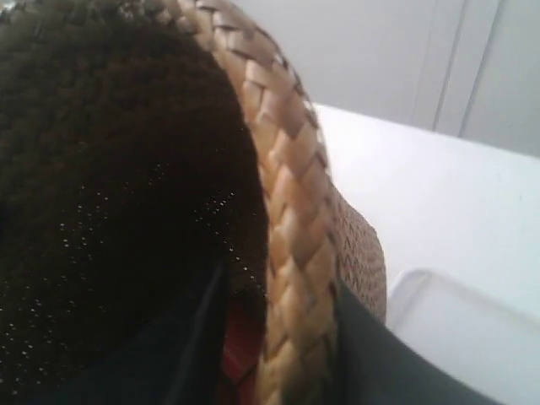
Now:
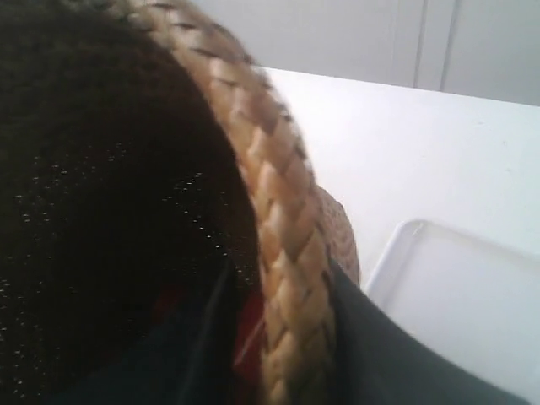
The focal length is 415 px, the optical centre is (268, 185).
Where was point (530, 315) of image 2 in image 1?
out of view
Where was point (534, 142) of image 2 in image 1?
out of view
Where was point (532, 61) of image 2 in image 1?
out of view
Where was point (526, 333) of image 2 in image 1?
out of view
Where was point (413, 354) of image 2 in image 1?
on the gripper
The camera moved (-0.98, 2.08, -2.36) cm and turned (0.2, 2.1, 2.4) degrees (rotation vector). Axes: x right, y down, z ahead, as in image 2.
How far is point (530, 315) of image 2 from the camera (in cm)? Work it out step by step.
Match in image 1: out of view, so can't triangulate
Estimated depth ≈ 40.4 cm
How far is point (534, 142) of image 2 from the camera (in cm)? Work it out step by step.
Match in image 1: out of view, so can't triangulate
Estimated depth ≈ 57.2 cm
